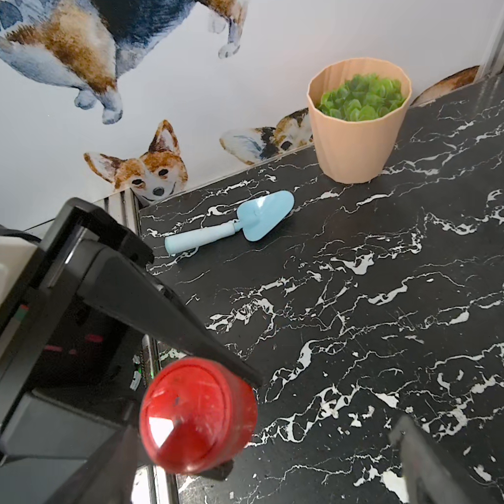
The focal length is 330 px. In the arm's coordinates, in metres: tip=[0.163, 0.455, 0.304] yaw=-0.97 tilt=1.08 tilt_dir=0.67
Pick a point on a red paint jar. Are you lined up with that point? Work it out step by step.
Red paint jar: pixel (199, 404)
Spot straight below the gripper: (309, 485)
Gap right in the image ≈ -0.023 m
Gap up in the image ≈ 0.010 m
Image right, in the arm's axes = (cos(yaw), sin(yaw)) = (cos(-0.97), sin(-0.97)) = (0.565, -0.825)
Image up, in the arm's axes = (-sin(yaw), cos(yaw)) = (0.825, 0.565)
Move = gap right × image right + gap up × image up = -0.023 × (0.565, -0.825) + 0.010 × (0.825, 0.565) = (-0.005, 0.025) m
Target = tip + move = (0.163, 0.455) + (-0.005, 0.025) = (0.158, 0.480) m
Distance to move = √((-0.005)² + 0.025²) = 0.025 m
Lined up (within 0.02 m)? 0.025 ≥ 0.02, so no
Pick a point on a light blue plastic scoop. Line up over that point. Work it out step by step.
Light blue plastic scoop: pixel (261, 213)
Spot straight below the gripper: (309, 485)
Gap right in the image ≈ -0.051 m
Gap up in the image ≈ 0.317 m
Image right, in the arm's axes = (cos(yaw), sin(yaw)) = (cos(-0.97), sin(-0.97)) = (0.565, -0.825)
Image up, in the arm's axes = (-sin(yaw), cos(yaw)) = (0.825, 0.565)
Move = gap right × image right + gap up × image up = -0.051 × (0.565, -0.825) + 0.317 × (0.825, 0.565) = (0.233, 0.221) m
Target = tip + move = (0.163, 0.455) + (0.233, 0.221) = (0.396, 0.676) m
Distance to move = √(0.233² + 0.221²) = 0.321 m
Lined up before the move (within 0.02 m)? 0.321 ≥ 0.02, so no
